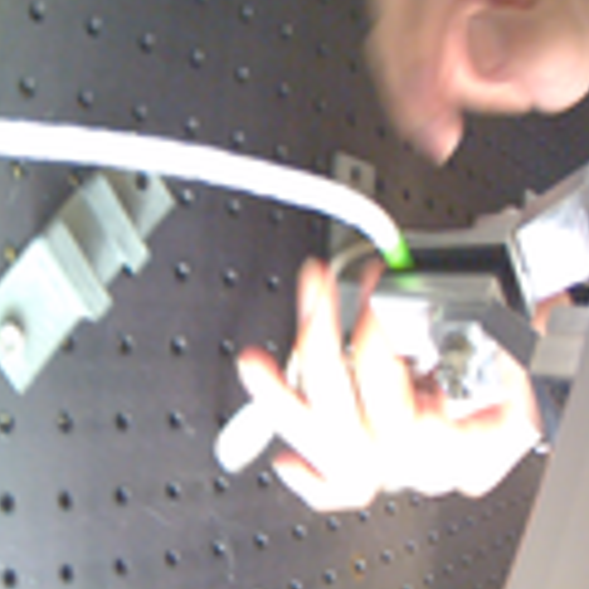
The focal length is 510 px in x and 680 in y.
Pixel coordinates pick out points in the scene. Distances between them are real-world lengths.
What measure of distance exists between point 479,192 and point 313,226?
16.8cm

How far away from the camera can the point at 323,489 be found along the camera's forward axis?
0.223 metres

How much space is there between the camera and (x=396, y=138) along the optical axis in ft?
1.032

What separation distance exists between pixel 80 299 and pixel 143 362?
4.9 centimetres

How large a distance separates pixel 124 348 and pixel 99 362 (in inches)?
0.53

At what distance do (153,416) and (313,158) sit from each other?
0.437 feet

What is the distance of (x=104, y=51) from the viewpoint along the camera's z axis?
20.2 cm

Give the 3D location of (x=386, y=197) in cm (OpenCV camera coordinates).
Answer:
(5.7, -4.5, 30.9)

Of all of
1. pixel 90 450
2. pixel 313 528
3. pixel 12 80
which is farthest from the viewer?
pixel 313 528

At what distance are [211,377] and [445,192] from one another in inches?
7.86

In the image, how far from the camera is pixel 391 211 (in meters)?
0.312

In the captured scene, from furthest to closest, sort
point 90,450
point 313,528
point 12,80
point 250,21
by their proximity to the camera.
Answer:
point 313,528, point 250,21, point 90,450, point 12,80

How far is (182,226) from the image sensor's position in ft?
0.745

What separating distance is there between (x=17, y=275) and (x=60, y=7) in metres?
0.086

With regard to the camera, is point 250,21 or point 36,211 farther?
point 250,21

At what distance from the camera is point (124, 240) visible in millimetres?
182

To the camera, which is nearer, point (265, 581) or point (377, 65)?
point (265, 581)

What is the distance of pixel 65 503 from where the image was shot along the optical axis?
0.648ft

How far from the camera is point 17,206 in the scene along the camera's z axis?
0.181 m

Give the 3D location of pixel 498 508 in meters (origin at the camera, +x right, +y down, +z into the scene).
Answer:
(0.178, 0.140, 0.408)

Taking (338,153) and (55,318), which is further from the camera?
(338,153)

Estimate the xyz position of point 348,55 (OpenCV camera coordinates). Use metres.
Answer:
(0.032, -0.106, 0.288)

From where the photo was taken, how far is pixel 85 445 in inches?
7.88
